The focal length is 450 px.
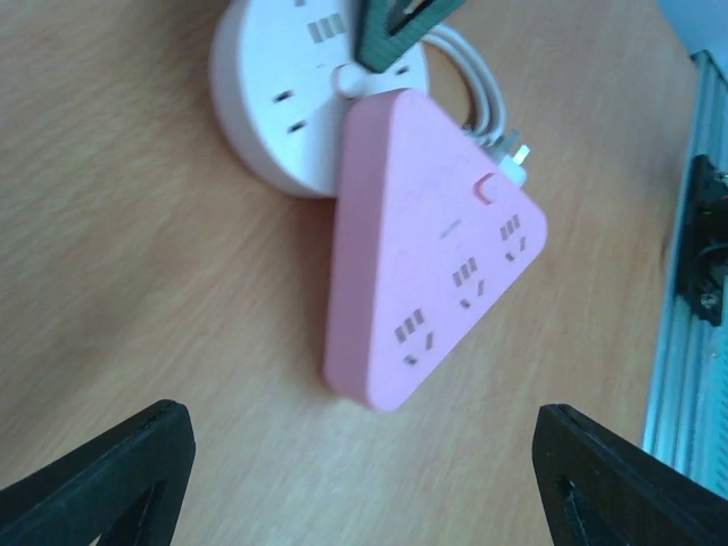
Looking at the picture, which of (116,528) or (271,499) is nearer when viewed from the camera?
(116,528)

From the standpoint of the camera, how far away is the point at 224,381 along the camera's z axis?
0.183 meters

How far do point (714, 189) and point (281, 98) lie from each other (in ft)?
1.710

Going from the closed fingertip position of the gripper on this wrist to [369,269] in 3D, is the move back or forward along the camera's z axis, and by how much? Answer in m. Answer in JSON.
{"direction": "forward", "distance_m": 0.083}

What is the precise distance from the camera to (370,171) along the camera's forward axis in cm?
17.8

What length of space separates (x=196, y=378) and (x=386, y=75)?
0.510ft

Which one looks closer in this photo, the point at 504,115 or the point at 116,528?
the point at 116,528

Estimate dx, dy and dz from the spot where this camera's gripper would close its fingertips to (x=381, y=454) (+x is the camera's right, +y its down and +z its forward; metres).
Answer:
(0.010, 0.056, 0.119)

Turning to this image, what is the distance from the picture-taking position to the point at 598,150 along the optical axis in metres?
0.391

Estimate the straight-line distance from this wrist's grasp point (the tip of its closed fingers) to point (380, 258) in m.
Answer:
0.089

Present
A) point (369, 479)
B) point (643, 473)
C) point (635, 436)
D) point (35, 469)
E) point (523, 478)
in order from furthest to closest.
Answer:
1. point (635, 436)
2. point (523, 478)
3. point (369, 479)
4. point (35, 469)
5. point (643, 473)

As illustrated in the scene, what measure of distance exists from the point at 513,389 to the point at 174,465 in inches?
9.02

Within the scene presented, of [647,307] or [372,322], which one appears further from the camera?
[647,307]

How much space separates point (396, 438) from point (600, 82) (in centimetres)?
39.0

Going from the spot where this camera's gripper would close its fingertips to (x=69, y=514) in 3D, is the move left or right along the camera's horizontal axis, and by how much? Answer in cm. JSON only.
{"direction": "left", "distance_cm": 3.9}

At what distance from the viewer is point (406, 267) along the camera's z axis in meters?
0.183

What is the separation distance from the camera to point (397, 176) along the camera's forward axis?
17.6 centimetres

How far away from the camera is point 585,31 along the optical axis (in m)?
0.425

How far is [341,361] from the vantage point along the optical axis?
0.190m

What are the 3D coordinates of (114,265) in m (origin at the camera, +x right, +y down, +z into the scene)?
(-0.094, -0.002, 0.170)

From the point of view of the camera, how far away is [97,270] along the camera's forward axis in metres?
0.166

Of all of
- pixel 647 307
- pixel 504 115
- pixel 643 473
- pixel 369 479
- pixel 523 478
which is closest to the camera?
pixel 643 473

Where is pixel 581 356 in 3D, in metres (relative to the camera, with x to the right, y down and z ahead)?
(0.158, 0.062, 0.316)

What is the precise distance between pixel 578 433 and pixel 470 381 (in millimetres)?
184

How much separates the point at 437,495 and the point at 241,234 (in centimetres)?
16.3

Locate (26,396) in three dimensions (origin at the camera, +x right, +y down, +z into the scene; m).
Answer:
(-0.112, 0.043, 0.148)

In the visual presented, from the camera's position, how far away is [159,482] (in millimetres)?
82
